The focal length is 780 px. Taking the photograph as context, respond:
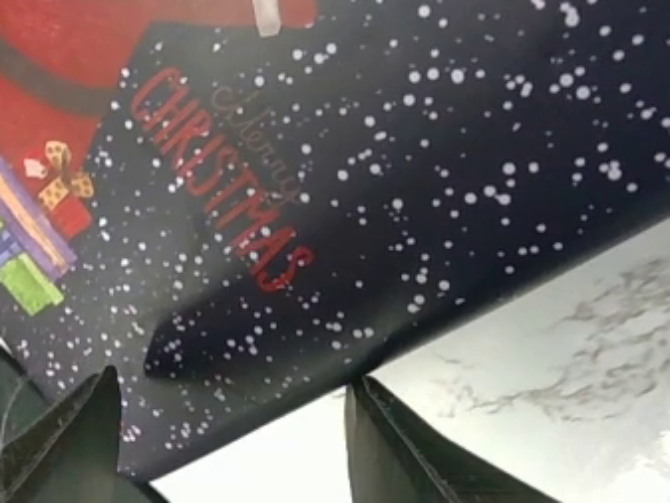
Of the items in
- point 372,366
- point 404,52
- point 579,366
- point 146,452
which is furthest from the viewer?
point 579,366

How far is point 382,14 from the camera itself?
115 millimetres

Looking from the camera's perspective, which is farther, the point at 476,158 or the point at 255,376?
the point at 255,376

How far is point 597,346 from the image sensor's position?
0.180 m

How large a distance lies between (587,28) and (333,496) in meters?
0.157

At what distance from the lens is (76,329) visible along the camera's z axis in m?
0.157

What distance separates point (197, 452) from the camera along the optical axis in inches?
6.23

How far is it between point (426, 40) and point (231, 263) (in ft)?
0.166

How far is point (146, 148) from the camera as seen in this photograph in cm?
13.6

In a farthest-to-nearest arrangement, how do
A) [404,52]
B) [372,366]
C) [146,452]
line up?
1. [146,452]
2. [372,366]
3. [404,52]

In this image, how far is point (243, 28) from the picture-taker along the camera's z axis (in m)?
0.123

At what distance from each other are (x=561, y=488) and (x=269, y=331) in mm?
93

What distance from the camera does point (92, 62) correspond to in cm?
13.4

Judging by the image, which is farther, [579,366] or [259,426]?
[579,366]

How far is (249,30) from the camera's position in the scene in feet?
0.403

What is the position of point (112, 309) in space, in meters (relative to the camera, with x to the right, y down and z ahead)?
(-0.044, 0.011, 0.151)

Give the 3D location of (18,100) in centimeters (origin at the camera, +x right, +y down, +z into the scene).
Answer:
(-6.0, -2.9, 14.2)

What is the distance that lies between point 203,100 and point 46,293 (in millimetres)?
58

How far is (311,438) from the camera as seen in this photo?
22.2cm

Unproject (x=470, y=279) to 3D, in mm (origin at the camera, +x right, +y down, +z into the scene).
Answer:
(21, 4, 124)

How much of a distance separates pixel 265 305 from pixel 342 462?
0.314 feet

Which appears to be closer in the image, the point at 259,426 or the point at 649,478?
the point at 259,426

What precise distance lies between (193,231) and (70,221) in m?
0.028
